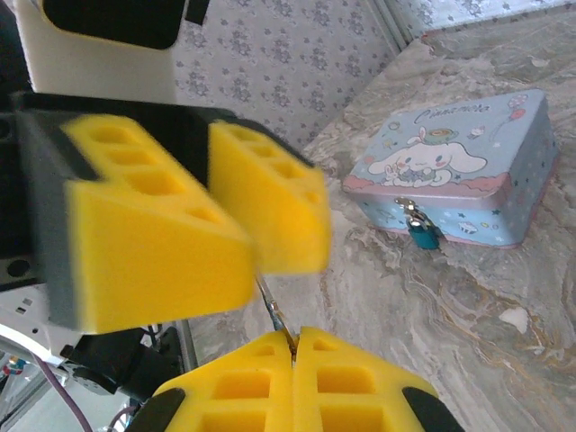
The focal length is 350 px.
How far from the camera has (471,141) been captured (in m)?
0.317

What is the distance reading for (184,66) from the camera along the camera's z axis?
636 millimetres

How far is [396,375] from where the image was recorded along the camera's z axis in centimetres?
6.7

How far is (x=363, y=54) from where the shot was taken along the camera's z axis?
0.757 meters

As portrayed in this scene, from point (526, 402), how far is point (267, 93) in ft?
2.090

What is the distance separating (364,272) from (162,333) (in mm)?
379

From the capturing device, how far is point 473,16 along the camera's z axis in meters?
0.613

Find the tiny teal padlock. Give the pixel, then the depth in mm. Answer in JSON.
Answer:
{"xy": [423, 236], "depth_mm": 353}

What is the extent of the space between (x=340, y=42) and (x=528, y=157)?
548 millimetres

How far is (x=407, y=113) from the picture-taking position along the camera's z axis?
1.362ft

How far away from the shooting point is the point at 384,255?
39.9 centimetres

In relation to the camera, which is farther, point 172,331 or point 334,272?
point 172,331

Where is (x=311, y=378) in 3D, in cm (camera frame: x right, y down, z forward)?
(0.4, 3.2, 6.8)

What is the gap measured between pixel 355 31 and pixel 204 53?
1.059 ft

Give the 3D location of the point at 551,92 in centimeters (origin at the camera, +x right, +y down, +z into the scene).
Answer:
(30.0, -14.2, 39.9)

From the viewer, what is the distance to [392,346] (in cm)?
32.0

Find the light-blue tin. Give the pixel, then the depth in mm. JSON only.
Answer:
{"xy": [458, 171], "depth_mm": 304}

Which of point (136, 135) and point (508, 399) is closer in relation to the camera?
point (136, 135)

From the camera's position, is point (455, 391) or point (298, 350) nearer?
point (298, 350)

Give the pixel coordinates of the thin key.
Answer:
(274,310)
